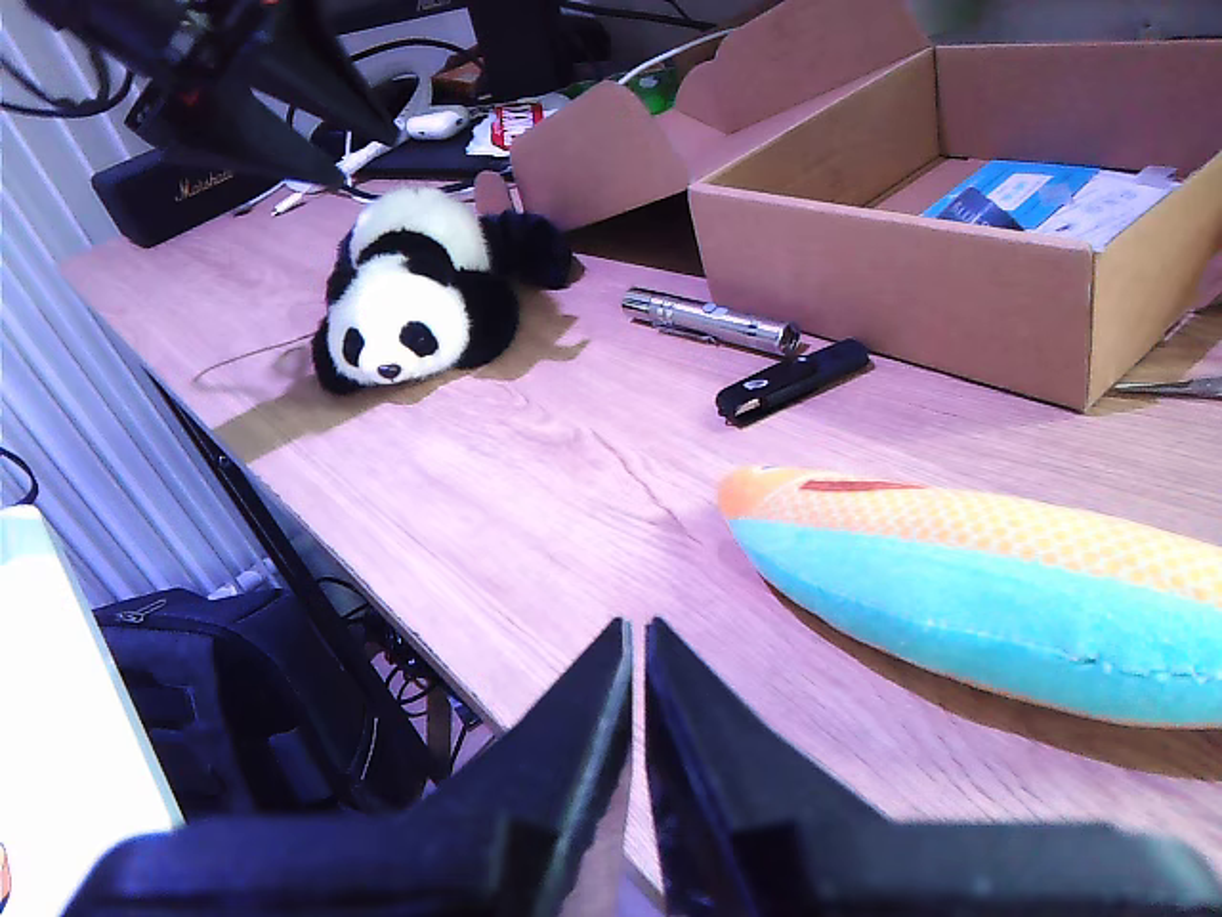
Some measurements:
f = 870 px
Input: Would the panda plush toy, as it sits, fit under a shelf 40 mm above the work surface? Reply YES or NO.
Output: NO.
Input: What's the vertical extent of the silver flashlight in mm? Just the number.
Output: 15
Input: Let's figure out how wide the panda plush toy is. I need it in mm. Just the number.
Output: 116
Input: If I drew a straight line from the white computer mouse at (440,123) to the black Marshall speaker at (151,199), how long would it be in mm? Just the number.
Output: 293
